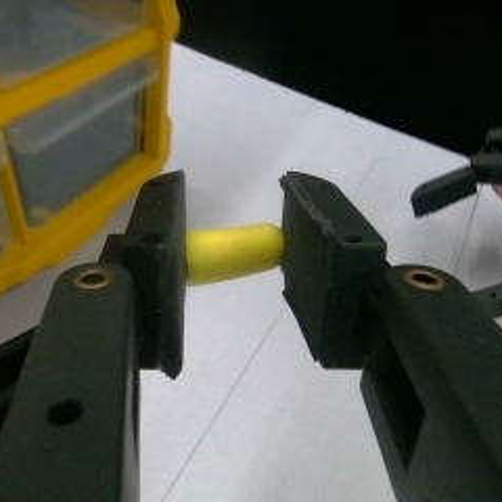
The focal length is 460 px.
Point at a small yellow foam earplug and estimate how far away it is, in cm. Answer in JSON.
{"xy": [237, 252], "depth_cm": 9.3}
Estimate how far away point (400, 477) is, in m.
0.071
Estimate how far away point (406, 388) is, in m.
0.076
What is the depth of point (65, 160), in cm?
27.5
